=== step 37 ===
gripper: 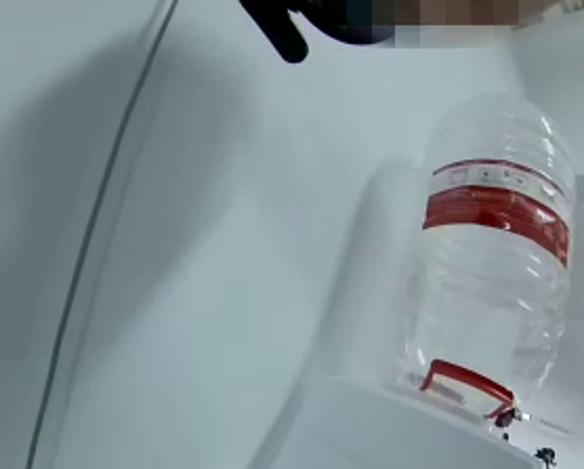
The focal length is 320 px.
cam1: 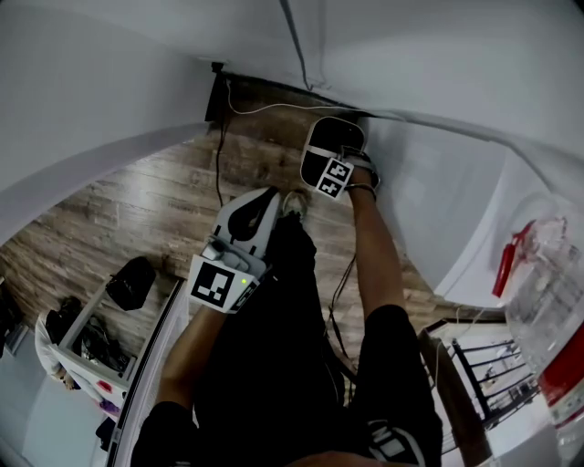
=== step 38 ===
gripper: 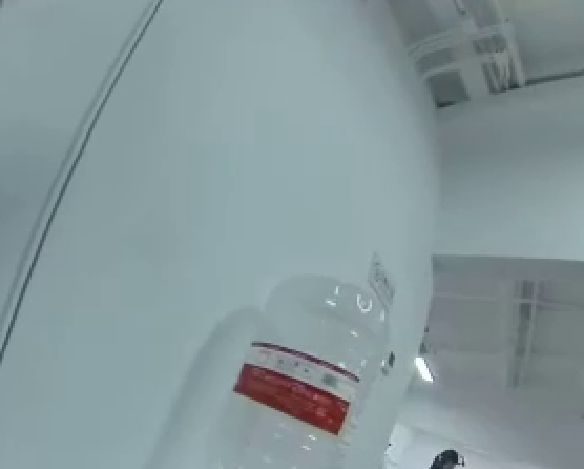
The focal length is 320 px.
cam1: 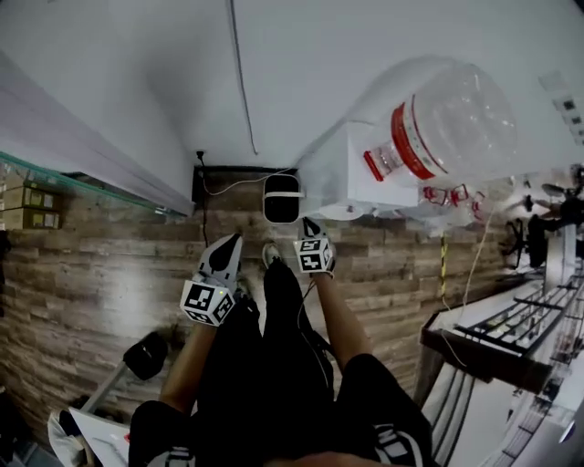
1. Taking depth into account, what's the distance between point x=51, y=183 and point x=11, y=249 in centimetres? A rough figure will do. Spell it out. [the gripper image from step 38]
eleven centimetres
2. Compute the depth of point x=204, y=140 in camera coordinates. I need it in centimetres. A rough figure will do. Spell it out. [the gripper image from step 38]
sixty-two centimetres
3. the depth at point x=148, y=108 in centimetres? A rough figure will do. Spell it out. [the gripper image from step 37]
thirty centimetres
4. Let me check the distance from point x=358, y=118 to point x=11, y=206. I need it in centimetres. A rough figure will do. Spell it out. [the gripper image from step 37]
forty-eight centimetres
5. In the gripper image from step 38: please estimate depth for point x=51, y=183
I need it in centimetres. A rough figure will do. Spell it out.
thirty-seven centimetres
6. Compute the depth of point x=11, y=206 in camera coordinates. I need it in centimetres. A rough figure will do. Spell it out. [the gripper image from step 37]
twenty centimetres
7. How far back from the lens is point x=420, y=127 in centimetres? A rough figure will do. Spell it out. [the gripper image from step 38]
one hundred eighty-eight centimetres
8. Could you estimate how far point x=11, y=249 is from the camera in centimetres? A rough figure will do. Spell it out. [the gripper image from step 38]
thirty-one centimetres
